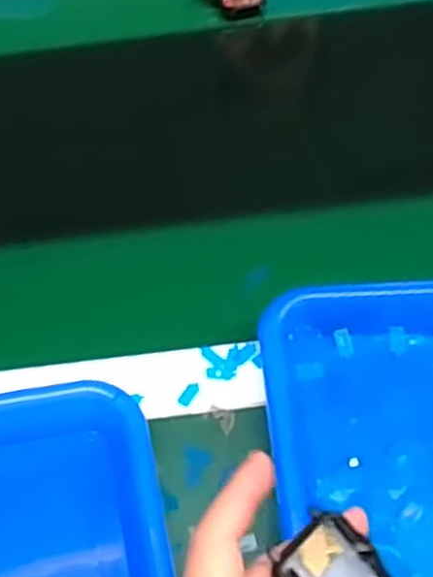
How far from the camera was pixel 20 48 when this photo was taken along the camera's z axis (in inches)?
24.59

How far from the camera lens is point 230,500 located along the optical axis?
27.4 cm

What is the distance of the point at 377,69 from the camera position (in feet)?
5.592

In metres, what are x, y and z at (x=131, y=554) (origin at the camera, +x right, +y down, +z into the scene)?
(-0.041, 0.128, 0.358)

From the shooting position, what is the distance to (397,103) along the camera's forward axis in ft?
5.615

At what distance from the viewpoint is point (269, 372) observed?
401 mm

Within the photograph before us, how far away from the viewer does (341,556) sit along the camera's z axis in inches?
11.46

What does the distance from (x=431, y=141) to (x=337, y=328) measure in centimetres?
138.5

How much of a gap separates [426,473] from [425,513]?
0.021 meters

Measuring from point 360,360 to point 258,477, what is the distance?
16.1 cm

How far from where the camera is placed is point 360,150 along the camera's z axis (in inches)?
70.73

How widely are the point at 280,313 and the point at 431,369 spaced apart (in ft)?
0.286

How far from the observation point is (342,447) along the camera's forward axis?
0.399 metres

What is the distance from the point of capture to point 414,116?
171.9cm

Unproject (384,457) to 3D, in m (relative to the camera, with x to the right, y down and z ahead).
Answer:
(0.084, 0.086, 0.396)

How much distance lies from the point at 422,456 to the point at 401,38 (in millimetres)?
1418

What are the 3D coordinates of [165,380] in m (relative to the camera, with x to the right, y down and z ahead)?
(-0.029, 0.052, 0.427)

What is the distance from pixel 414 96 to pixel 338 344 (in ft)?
4.542
